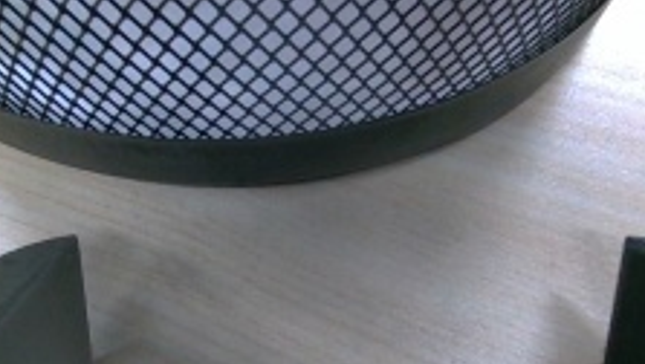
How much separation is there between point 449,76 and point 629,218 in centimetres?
5.4

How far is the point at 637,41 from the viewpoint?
0.168 meters

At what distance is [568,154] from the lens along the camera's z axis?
0.150 metres

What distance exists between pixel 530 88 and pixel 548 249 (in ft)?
0.125

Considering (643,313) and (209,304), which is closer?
(643,313)

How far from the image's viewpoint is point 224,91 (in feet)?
0.386

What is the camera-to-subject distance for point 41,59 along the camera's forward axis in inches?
4.39

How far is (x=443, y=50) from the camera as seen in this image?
12.0cm

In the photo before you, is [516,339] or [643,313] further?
[516,339]

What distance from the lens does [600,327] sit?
0.419 feet

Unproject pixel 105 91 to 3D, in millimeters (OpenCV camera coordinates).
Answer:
(-40, -17, 116)

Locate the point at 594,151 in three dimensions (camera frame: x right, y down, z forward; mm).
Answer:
(63, -7, 150)

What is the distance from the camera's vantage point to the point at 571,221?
0.462 ft

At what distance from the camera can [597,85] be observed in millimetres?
161

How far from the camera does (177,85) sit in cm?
11.6

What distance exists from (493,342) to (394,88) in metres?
0.054

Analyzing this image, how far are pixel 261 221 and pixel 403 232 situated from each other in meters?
0.031

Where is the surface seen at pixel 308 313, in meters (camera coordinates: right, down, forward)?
(-0.003, 0.027, 0.129)

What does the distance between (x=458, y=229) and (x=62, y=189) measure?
91 mm

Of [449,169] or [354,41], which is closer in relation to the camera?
[354,41]
